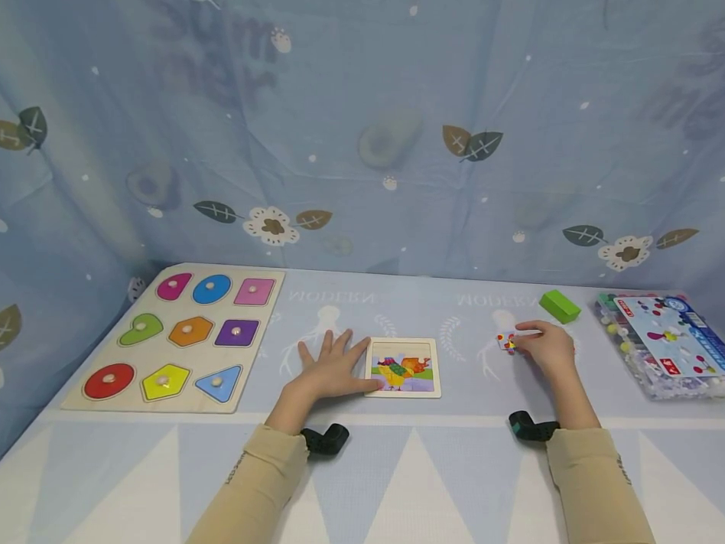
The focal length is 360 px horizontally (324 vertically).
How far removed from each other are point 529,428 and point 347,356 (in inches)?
10.18

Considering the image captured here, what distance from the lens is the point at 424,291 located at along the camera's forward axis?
0.670 m

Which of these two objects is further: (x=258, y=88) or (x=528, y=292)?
(x=528, y=292)

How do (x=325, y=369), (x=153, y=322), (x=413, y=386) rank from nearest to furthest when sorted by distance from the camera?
1. (x=325, y=369)
2. (x=413, y=386)
3. (x=153, y=322)

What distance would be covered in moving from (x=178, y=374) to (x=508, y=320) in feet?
1.708

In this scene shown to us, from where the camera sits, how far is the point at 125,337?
1.932ft

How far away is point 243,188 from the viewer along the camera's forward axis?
59.8 cm

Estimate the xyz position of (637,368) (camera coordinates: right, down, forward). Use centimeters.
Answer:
(41.5, 16.2, 50.9)

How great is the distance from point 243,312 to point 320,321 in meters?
0.132

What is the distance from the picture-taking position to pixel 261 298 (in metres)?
0.647

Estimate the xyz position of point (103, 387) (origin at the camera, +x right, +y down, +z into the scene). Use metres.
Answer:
(-0.350, 0.174, 0.523)

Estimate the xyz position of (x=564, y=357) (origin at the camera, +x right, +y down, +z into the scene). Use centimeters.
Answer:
(26.6, 12.6, 45.4)

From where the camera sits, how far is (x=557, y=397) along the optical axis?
43.1 cm

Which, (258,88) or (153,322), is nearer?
(258,88)

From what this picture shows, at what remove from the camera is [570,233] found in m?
0.593

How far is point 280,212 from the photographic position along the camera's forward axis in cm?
62.6

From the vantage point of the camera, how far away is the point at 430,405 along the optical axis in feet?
1.609

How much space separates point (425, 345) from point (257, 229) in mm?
365

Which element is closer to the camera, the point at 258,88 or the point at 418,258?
the point at 258,88

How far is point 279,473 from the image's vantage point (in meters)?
0.380

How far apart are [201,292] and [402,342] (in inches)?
14.38

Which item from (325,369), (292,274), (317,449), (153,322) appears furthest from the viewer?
(292,274)

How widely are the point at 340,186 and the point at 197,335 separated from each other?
342mm
